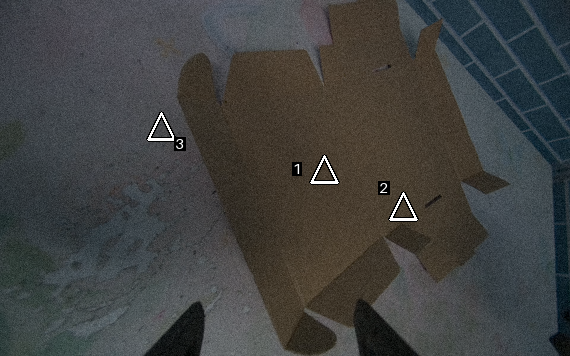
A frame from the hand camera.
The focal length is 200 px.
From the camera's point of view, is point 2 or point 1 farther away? point 2
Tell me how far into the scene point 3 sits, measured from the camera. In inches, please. approx. 6.9 inches
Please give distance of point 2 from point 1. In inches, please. approx. 5.4 inches
